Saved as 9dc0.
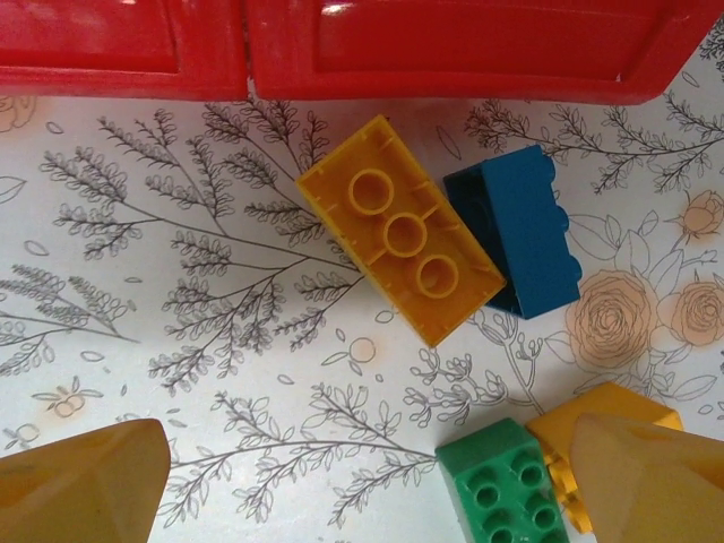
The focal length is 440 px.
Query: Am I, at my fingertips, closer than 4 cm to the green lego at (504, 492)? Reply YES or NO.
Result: NO.
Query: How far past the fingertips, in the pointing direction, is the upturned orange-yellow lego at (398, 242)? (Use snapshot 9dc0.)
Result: 5.5 cm.
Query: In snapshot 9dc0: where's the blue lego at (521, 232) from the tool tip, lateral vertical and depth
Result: 4.4 cm to the right, 2.8 cm up, 4.9 cm forward.
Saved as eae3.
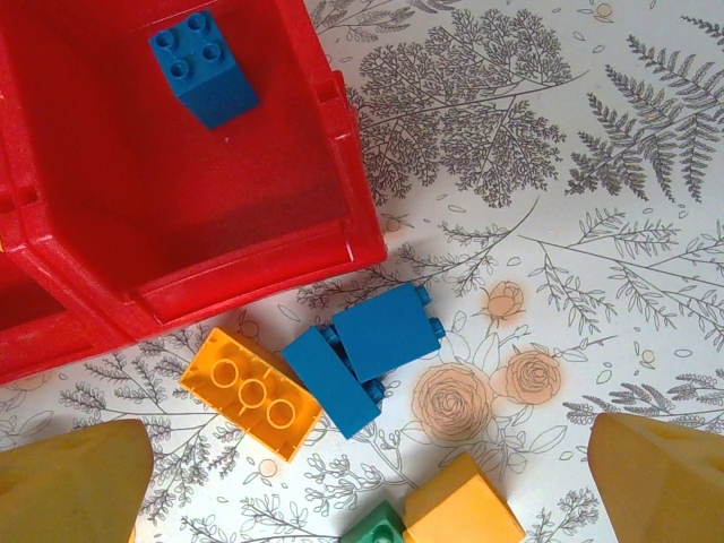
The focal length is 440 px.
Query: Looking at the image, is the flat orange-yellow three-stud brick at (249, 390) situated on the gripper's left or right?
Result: Left.
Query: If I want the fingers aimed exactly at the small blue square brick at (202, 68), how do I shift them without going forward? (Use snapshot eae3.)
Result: 7.3 cm to the left, 7.1 cm up.
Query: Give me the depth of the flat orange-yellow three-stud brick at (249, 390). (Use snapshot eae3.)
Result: 20.6 cm.
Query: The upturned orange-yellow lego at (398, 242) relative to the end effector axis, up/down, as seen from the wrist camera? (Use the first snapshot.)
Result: 2.3 cm up.
